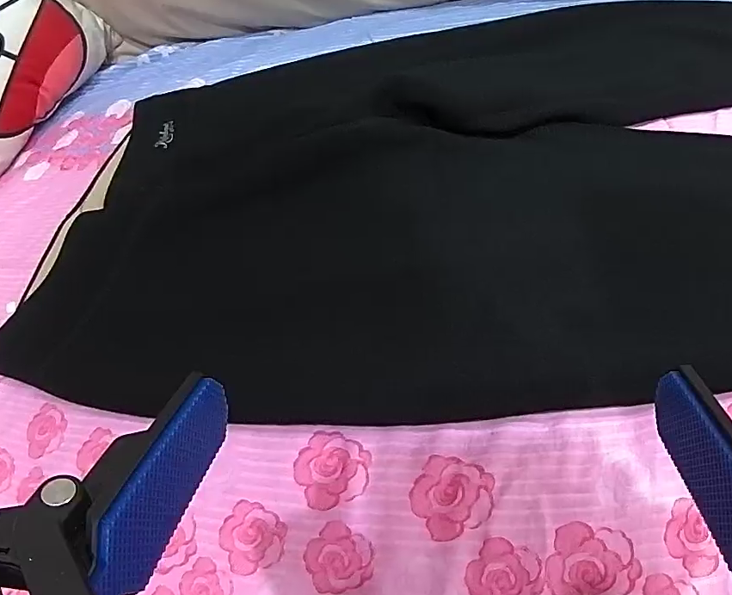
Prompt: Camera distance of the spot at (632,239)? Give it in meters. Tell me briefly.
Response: The spot at (632,239) is at a depth of 0.253 m.

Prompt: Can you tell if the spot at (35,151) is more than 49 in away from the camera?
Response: nope

